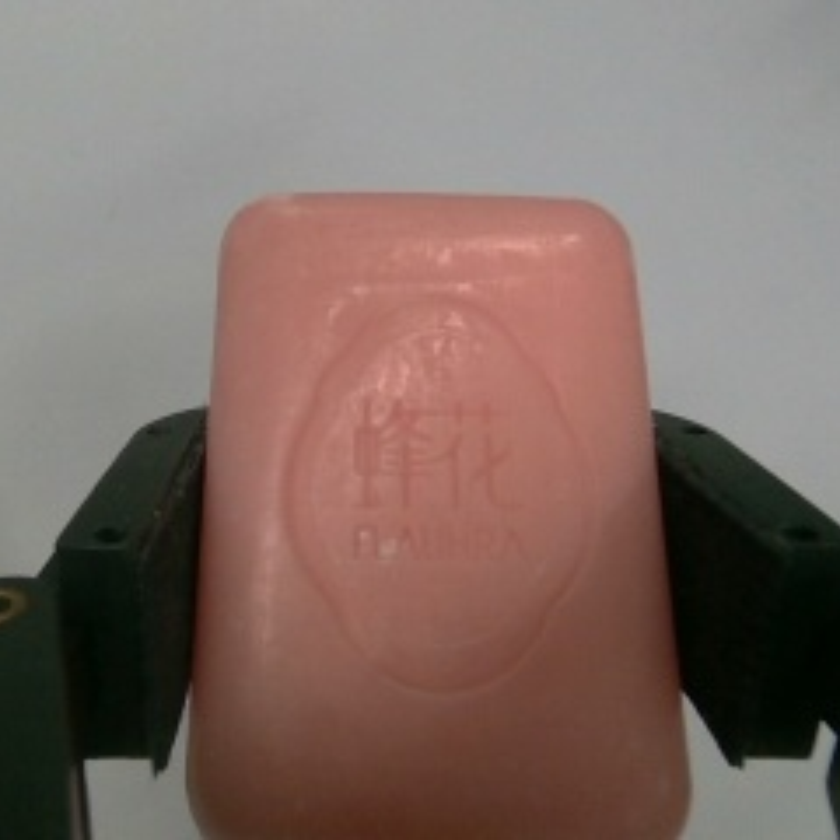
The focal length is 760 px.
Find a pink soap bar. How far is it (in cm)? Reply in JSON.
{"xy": [435, 698], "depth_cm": 7.4}
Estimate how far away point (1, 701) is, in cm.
5.5
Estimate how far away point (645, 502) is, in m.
0.082
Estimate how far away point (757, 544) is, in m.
0.069
